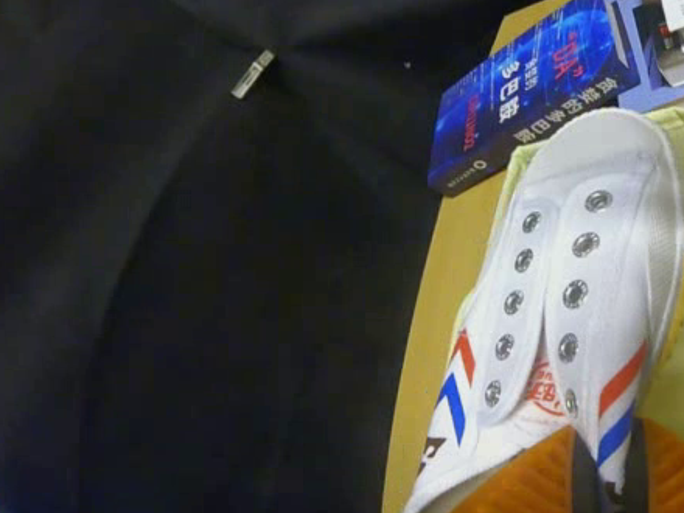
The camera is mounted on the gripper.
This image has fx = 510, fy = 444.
How much larger is the depth of the point at (x=367, y=485) than that of the point at (x=541, y=100)? Tell me briefly. Answer: Approximately 39.7cm.
From the camera's point of view, how much farther is the blue book at (x=524, y=90) than the white canvas shoe at (x=571, y=285)? Tell me briefly. Answer: 36.0cm behind.
Farther one, the point at (x=422, y=350) or the point at (x=434, y=106)? Tell me briefly. Answer: The point at (x=434, y=106) is the farther one.
I'd like to know which is nearer the camera: the point at (x=345, y=446) or the point at (x=599, y=446). Tell me briefly. Answer: the point at (x=599, y=446)
Camera distance of the point at (x=364, y=176)? Tell me briefly. Answer: About 98.4cm from the camera.
